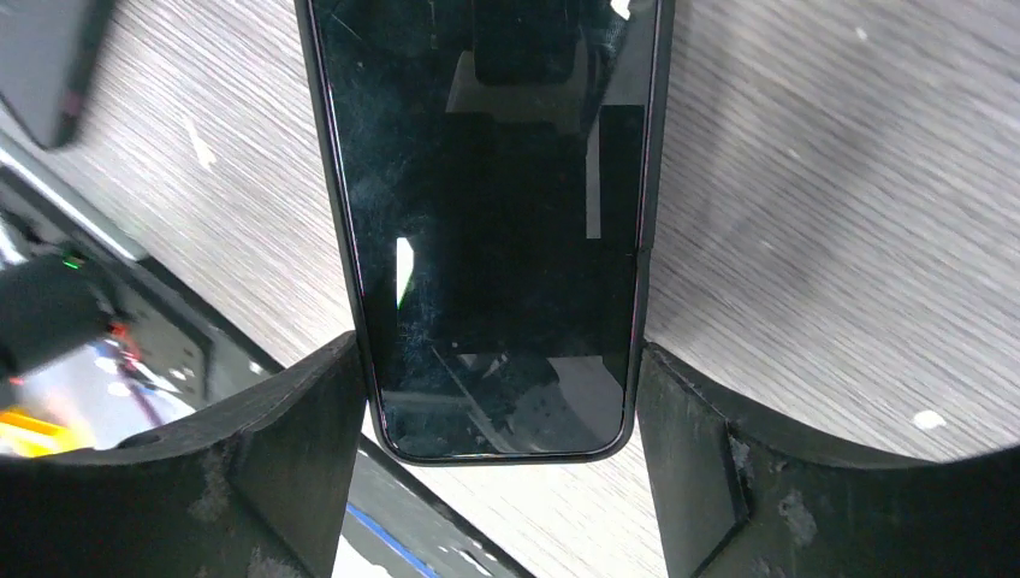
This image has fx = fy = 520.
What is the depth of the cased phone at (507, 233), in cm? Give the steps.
True size ≈ 7.3 cm
Edge pixels: (338, 233), (652, 233)
Apparent size = 652 - 338 = 314 px
Distance from the camera = focal length * true size / apparent size = 520 * 7.3 / 314 = 12.1 cm
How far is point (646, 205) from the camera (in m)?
0.12
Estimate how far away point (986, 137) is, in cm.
10.2
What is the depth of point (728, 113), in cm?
12.2
